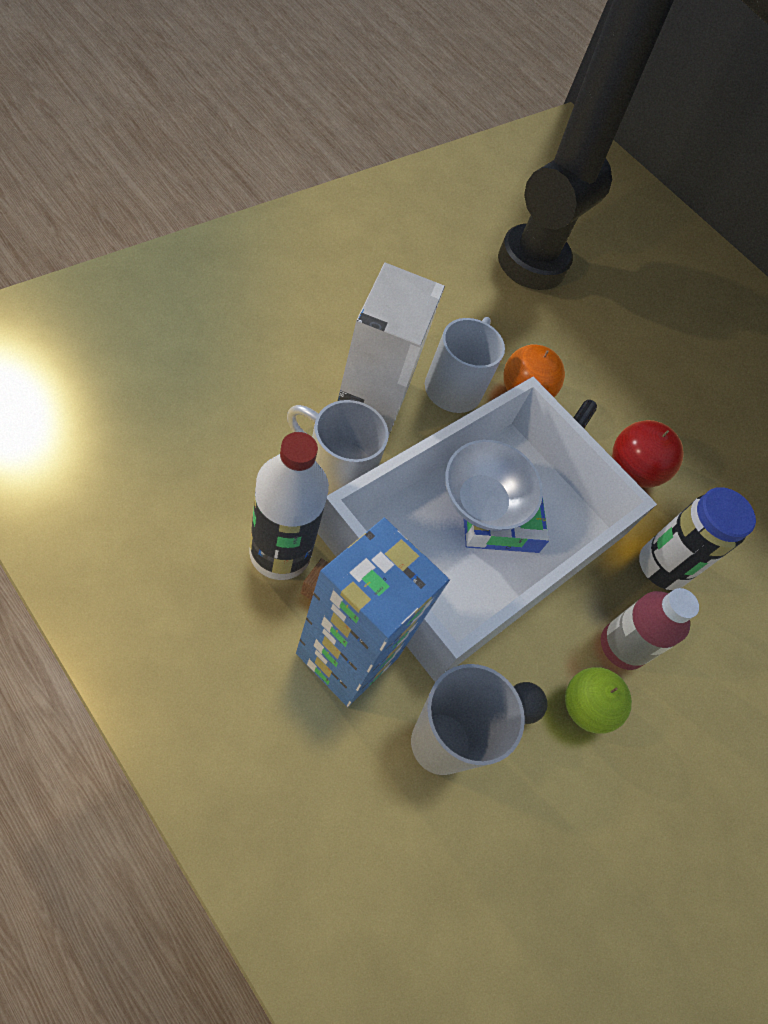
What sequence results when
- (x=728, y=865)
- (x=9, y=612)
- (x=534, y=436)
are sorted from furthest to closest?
(x=9, y=612), (x=534, y=436), (x=728, y=865)

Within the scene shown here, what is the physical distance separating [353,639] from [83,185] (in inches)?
79.96

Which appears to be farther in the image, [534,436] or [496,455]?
[534,436]

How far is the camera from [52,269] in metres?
1.979

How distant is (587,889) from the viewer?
26.86 inches

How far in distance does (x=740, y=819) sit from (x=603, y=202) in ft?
2.960

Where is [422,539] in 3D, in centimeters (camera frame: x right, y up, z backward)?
(4.2, -3.0, -82.2)

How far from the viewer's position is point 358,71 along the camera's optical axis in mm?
2679

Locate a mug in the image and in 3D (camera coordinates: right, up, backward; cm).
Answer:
(459, 377), at (8.6, 15.4, -86.6)

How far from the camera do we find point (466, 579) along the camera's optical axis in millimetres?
808

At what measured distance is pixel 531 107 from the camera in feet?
9.133

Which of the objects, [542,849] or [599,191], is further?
[599,191]

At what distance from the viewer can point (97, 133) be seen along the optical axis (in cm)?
226.2

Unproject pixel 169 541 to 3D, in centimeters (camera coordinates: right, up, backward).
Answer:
(-21.7, -3.0, -76.6)

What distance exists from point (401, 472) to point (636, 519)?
25.4 centimetres

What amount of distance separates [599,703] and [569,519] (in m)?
0.235

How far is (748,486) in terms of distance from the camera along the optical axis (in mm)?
956

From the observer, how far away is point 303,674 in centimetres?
72.7
